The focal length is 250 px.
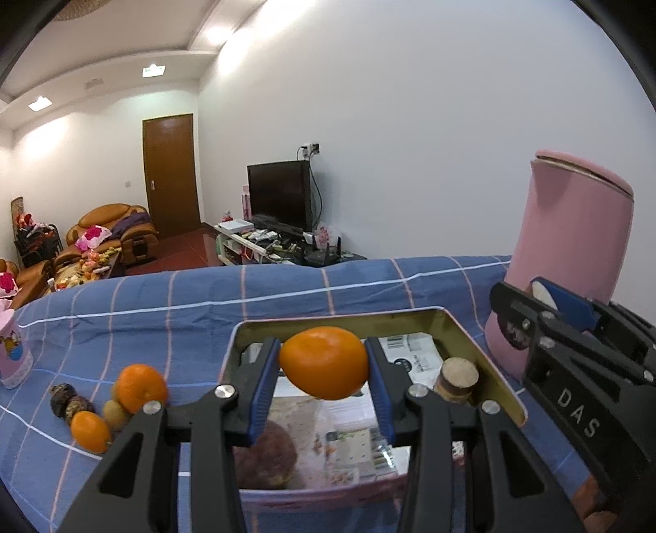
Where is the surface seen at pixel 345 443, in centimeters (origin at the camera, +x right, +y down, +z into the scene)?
(1.7, 11.6, 15.1)

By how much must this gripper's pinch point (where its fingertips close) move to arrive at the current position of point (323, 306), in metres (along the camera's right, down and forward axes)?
(0.003, -0.008, 0.125)

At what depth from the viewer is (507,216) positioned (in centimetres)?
74.2

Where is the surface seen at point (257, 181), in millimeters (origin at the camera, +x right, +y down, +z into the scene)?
(-490, -762, 1796)

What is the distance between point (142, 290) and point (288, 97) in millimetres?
1835

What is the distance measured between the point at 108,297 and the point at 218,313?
165 millimetres

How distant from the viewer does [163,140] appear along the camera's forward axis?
117.83 inches

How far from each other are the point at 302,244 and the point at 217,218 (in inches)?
97.69

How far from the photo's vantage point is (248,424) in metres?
0.067

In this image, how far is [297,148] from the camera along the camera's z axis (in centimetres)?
158.5

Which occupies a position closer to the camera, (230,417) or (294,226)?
(230,417)

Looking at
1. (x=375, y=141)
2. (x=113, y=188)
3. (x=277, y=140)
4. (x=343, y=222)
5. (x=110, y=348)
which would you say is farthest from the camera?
(x=113, y=188)

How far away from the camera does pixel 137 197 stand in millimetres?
3032

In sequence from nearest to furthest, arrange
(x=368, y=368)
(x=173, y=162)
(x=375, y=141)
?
(x=368, y=368)
(x=375, y=141)
(x=173, y=162)

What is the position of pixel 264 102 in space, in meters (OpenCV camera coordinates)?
(-0.479, -1.520, 1.719)

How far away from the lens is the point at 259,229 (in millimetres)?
1867

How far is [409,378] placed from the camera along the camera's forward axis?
0.085 metres

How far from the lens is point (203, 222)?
13.103 feet

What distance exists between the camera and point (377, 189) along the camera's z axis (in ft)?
3.941

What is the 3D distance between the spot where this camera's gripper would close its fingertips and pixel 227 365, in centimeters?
8.2

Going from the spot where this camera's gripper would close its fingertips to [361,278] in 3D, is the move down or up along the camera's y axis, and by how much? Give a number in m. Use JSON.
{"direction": "up", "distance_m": 0.037}

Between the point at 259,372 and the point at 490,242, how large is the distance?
1.038 m

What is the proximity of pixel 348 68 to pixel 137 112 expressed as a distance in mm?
3686

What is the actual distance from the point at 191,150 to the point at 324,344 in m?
4.493

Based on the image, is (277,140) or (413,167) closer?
(413,167)

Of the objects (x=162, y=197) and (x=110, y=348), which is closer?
(x=110, y=348)

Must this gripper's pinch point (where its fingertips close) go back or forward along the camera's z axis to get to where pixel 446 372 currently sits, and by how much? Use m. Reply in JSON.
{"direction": "forward", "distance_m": 0.038}
